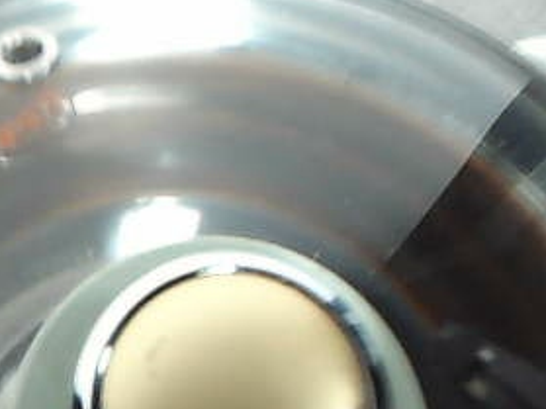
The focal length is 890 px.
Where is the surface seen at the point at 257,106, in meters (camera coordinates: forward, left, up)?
(0.228, 0.004, 0.025)

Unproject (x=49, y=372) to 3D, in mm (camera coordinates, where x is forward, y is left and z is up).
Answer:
(141, 36, -27)

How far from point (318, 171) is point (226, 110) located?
2.9 cm

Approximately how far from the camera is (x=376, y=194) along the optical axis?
0.235 m

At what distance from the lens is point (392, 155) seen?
0.230m

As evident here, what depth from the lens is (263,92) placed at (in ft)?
0.744

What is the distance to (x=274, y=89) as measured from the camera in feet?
0.743

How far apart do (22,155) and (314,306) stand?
0.374ft

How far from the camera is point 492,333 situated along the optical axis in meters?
0.233

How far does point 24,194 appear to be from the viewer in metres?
0.228

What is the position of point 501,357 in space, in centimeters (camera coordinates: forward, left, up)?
(12.1, -3.0, -2.0)

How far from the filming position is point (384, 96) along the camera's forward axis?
0.226m

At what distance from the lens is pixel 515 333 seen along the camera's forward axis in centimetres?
22.9

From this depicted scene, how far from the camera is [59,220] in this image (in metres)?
0.234

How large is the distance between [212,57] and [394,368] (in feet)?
0.351

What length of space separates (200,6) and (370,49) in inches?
1.73

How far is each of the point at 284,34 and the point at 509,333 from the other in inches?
3.68

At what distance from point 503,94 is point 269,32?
5.9 cm
